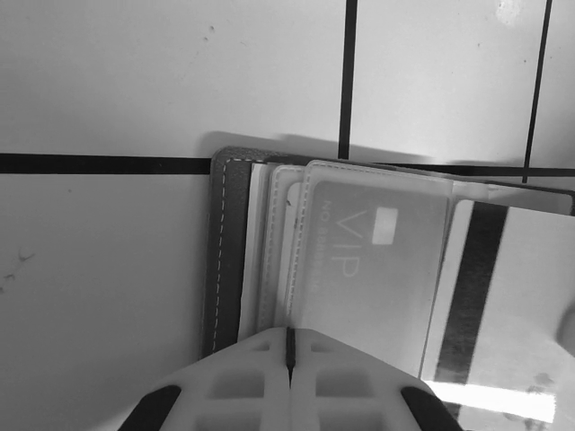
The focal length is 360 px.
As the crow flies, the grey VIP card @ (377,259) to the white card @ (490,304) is 5.5 cm.
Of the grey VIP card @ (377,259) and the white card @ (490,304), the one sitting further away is the white card.
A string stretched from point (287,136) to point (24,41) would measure 5.9 cm.
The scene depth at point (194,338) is 9.3 cm.
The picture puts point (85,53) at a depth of 7.2 cm.
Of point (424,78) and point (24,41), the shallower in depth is point (24,41).
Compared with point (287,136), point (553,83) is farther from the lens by 5.7 cm.
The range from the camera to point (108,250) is 7.9 cm.
